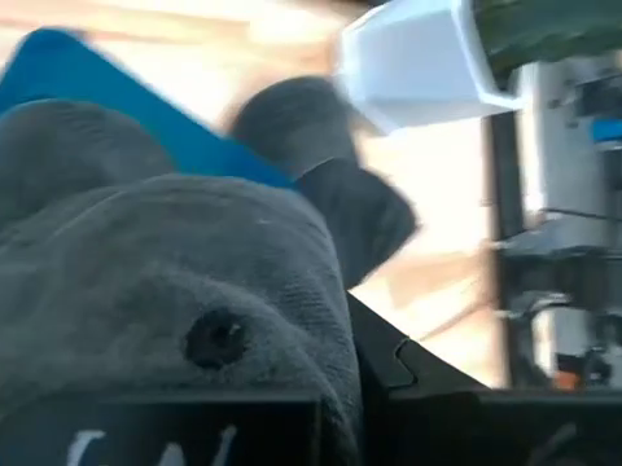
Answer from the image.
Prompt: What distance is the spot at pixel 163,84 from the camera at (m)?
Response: 0.316 meters.

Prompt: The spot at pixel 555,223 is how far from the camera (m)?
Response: 0.770 meters.

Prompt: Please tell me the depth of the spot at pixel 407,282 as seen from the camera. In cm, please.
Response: 52.2 centimeters.

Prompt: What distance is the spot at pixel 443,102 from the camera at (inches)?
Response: 14.8 inches.

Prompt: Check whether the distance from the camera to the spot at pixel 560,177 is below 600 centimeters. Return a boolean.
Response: True

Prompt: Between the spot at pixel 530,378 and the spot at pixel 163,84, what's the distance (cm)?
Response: 69.5 centimeters.

